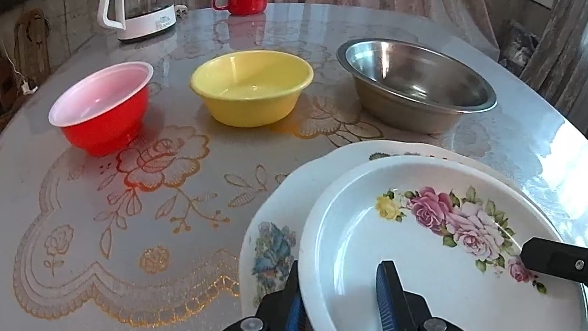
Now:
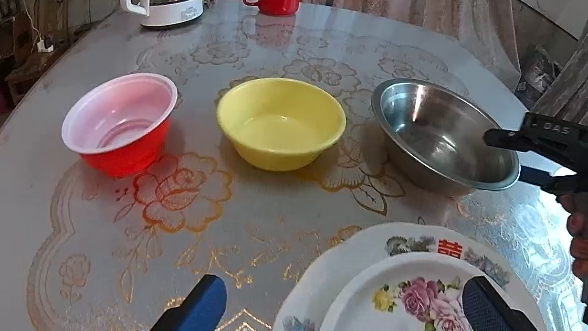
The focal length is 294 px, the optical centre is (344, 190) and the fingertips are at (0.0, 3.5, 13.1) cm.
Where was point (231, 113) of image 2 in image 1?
[204, 83]
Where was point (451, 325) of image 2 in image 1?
[474, 240]
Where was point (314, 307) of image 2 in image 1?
[295, 215]
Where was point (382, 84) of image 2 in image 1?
[346, 43]
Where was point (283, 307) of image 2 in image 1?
[258, 214]
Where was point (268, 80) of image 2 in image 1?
[238, 53]
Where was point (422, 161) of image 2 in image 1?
[394, 93]
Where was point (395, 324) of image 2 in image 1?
[407, 235]
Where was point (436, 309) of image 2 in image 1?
[454, 223]
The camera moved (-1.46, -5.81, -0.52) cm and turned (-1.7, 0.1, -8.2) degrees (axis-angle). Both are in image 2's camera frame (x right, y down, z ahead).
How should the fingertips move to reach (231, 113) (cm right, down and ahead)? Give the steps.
In image 1: (204, 83)
Lens distortion: too large to triangulate
Depth by eye ≈ 24.7 cm
Right of the camera ≈ -10.3 cm
Down from the camera ≈ -7.0 cm
Offset = (right, down, depth) - fingertips = (-10.3, -7.0, 24.7) - (0.0, 3.5, 13.1) = (-10.3, -10.5, 11.6) cm
Between the fingers? no
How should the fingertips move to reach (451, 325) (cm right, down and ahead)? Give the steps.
In image 1: (474, 240)
Lens distortion: too large to triangulate
Depth by eye ≈ 18.0 cm
Right of the camera ≈ 7.5 cm
Down from the camera ≈ 9.4 cm
Offset = (right, down, depth) - fingertips = (7.5, 9.4, 18.0) - (0.0, 3.5, 13.1) = (7.5, 5.9, 4.9) cm
Between the fingers? no
